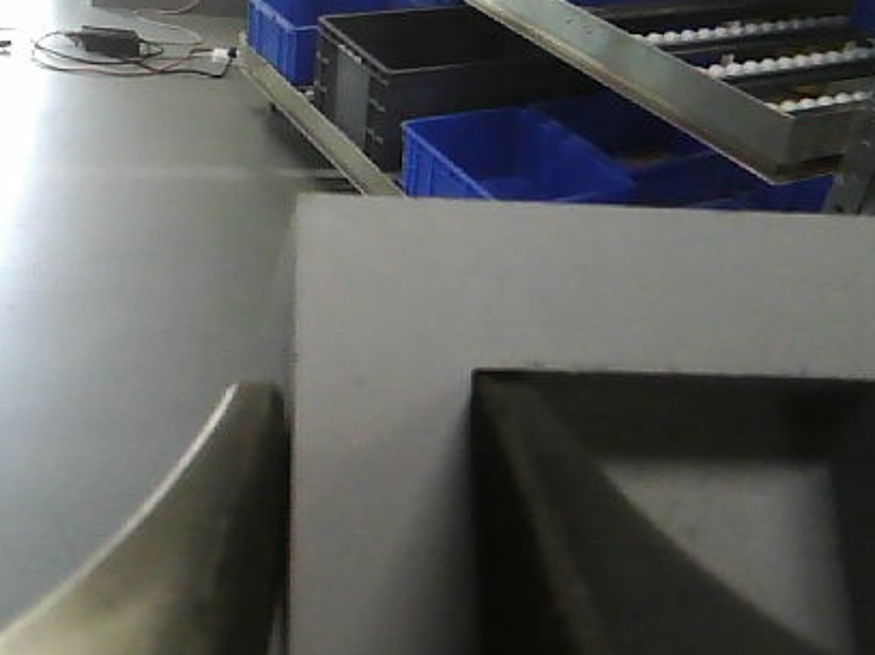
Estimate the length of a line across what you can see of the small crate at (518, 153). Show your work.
Actual size ≈ 41.2 cm
Endpoints: (406, 148), (608, 158)
Size in the image = √((608 - 406)² + (158 - 148)²) = 202 px
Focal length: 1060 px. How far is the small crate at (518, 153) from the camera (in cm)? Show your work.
Distance from the camera = focal length × actual size / size in the image = 1060 × 41.2 / 202 = 216.2 cm
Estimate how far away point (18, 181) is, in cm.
244.6
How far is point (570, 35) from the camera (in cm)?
178.8
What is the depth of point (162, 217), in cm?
242.8
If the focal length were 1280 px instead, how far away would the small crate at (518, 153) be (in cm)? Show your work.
Distance from the camera = focal length × actual size / size in the image = 1280 × 41.2 / 202 = 261.1 cm
